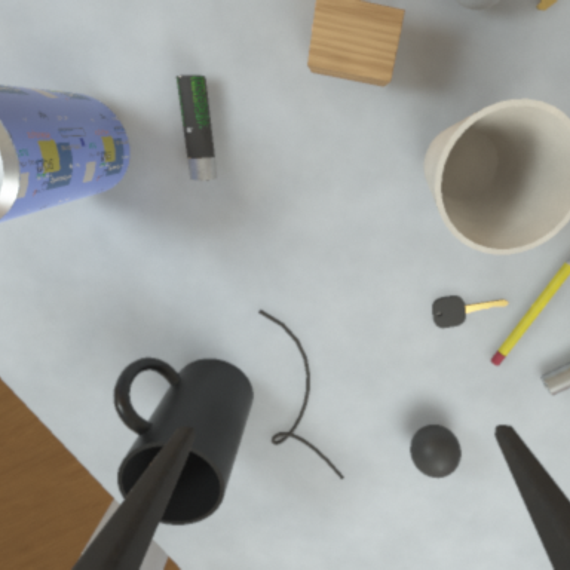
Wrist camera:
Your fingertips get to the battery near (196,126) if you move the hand 95 millimetres to the left, 98 millimetres up and 179 millimetres forward.
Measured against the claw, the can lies left.
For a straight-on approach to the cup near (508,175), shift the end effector 110 millimetres to the right and 68 millimetres up.
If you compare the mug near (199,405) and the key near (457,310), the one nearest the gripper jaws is the mug.
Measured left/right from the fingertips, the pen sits 151 millimetres to the right.
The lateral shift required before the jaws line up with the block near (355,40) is 7 millimetres to the right.
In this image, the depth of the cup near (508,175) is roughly 295 millimetres.
